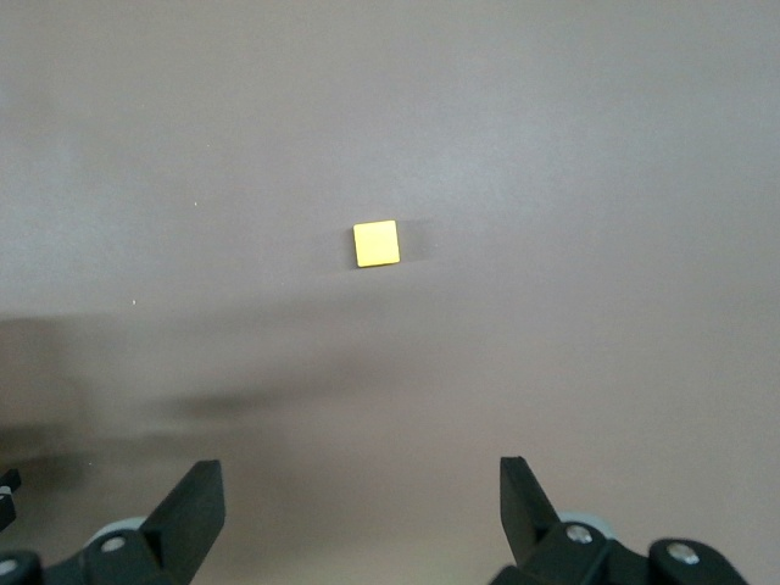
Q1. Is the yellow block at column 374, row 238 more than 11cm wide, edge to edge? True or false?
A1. False.

